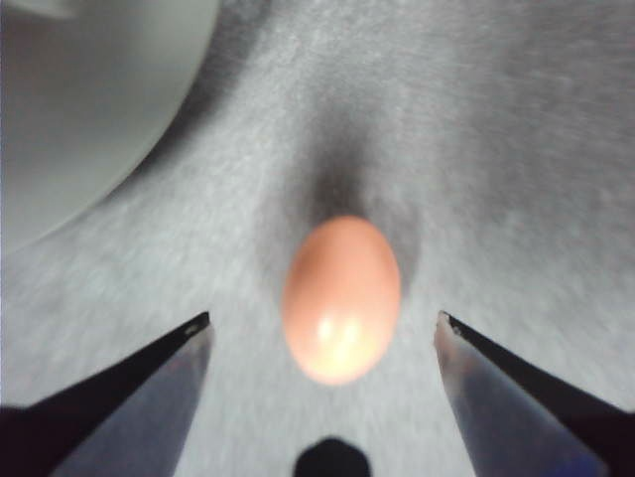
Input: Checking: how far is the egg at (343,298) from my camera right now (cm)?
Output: 15.0 centimetres
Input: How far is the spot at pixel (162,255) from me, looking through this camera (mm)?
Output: 195 millimetres
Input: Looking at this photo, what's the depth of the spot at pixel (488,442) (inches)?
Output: 4.0 inches
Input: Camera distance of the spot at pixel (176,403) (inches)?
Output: 4.1 inches
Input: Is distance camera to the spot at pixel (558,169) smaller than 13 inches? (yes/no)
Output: yes
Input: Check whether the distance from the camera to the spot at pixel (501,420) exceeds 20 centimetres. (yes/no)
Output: no
